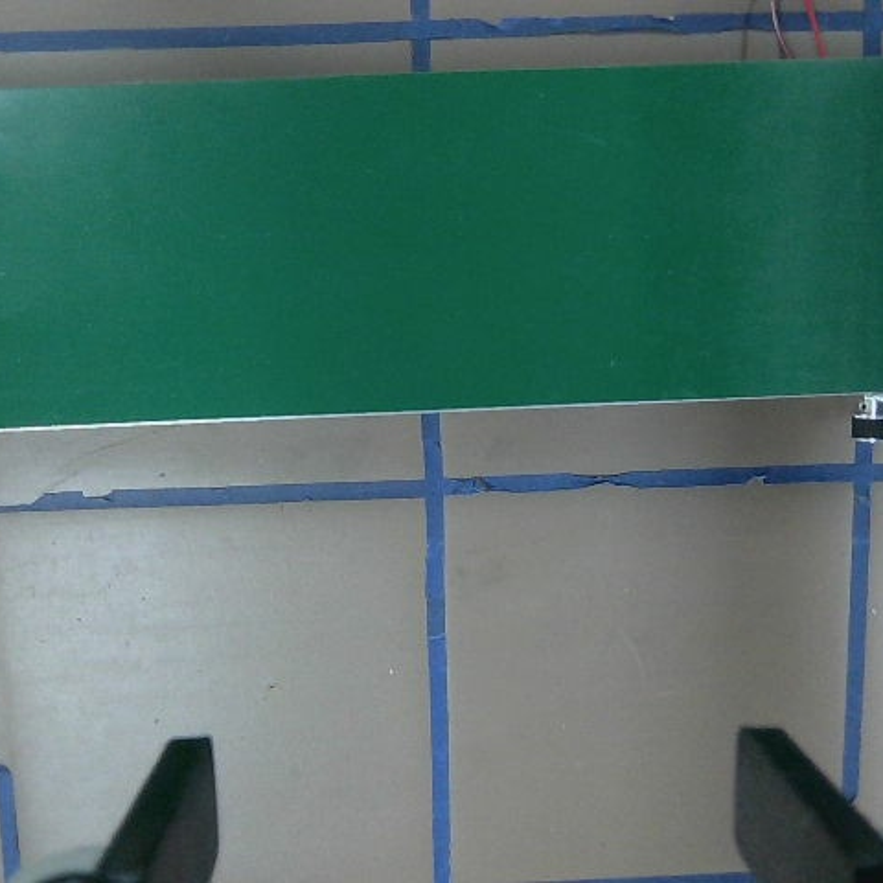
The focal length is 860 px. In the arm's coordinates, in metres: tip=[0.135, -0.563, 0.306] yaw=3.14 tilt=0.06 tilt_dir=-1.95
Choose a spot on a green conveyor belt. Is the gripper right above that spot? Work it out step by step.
Green conveyor belt: at (720, 230)
Going straight down, the gripper lands at: (417, 516)
Error right in the picture ≈ 0.138 m
Error up in the picture ≈ 0.137 m
Picture right, in the arm's axes = (cos(yaw), sin(yaw)) = (cos(3.14), sin(3.14)) = (-1.000, 0.002)
Picture up, in the arm's axes = (-sin(yaw), cos(yaw)) = (-0.002, -1.000)
Move = error right × picture right + error up × picture up = 0.138 × (-1.000, 0.002) + 0.137 × (-0.002, -1.000) = (-0.138, -0.137) m
Target = tip + move = (0.135, -0.563) + (-0.138, -0.137) = (-0.003, -0.700) m
Distance to move = √((-0.138)² + (-0.137)²) = 0.194 m
Lined up (within 0.02 m)? 0.194 ≥ 0.02, so no
